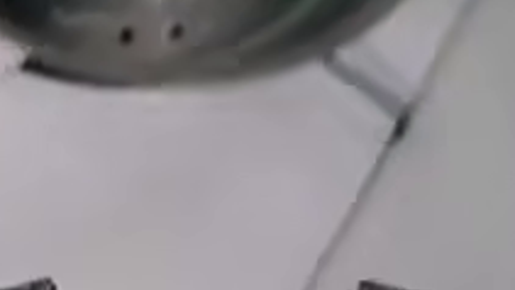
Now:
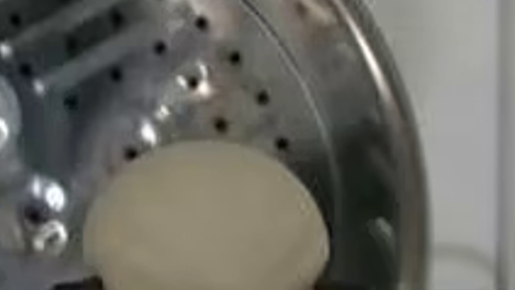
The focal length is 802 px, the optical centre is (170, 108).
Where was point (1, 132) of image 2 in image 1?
out of view
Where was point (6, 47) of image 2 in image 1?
out of view
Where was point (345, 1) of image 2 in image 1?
out of view
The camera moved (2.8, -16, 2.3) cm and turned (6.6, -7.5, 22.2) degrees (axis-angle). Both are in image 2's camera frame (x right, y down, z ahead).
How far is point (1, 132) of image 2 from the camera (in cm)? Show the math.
Match in image 1: out of view, so can't triangulate
Estimated depth ~ 35.3 cm
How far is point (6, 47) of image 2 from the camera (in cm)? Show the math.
Match in image 1: out of view, so can't triangulate
Estimated depth ~ 36.2 cm
